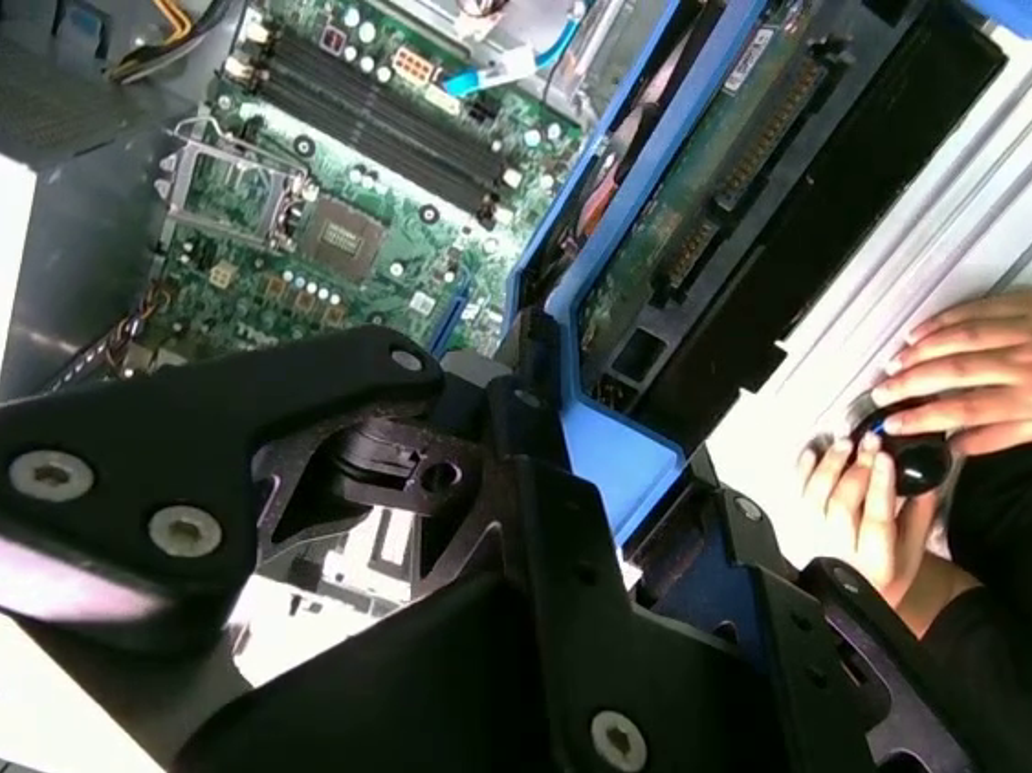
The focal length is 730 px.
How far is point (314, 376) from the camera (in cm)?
9.5
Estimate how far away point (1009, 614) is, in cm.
65.2
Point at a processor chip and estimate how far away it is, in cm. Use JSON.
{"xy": [343, 239], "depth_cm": 41.6}
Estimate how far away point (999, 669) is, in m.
0.652
